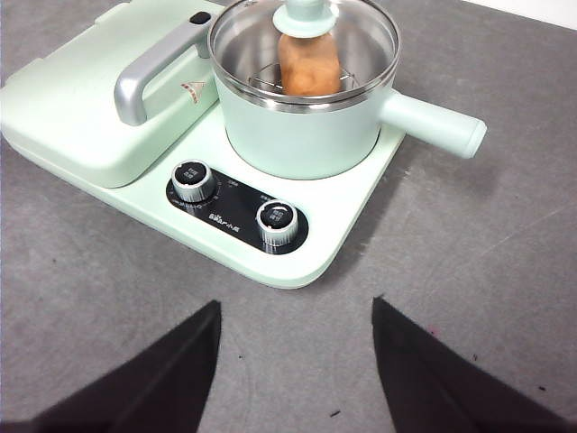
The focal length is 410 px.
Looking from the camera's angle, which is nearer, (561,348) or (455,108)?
(561,348)

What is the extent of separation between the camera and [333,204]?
1.163 feet

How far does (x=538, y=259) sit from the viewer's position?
387mm

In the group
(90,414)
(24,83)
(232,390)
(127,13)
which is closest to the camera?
(90,414)

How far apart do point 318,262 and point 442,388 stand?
9.74 inches

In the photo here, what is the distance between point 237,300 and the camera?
36.2cm

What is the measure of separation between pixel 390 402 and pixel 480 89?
513 millimetres

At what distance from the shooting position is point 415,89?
52.3cm

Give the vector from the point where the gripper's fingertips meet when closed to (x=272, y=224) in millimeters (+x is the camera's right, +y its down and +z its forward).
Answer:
(-19, -22, 197)

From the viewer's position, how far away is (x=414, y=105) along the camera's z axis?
1.090 feet

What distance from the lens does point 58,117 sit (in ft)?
1.196

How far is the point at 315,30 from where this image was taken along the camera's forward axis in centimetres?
31.4

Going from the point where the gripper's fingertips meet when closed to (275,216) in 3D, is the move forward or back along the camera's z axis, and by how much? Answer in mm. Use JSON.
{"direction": "forward", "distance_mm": 201}

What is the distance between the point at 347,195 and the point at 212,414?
0.207 metres

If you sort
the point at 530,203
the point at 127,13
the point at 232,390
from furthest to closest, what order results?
1. the point at 127,13
2. the point at 530,203
3. the point at 232,390

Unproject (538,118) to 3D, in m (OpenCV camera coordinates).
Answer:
(0.294, -0.117, 0.494)

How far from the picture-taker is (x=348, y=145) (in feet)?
1.133

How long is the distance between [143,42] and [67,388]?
0.335 metres

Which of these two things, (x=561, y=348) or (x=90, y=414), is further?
(x=561, y=348)

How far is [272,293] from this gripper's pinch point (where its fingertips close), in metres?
0.247

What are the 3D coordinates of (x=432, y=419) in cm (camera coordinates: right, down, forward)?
(2.7, 4.0, 8.1)

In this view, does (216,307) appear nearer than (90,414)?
No

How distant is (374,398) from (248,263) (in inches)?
5.64

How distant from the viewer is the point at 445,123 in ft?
1.053

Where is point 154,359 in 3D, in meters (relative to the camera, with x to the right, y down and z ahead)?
(-0.030, 0.030, 0.086)

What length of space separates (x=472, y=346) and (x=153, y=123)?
33.5 cm

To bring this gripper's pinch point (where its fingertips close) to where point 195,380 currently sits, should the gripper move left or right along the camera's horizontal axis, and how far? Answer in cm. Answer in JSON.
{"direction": "left", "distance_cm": 2.5}
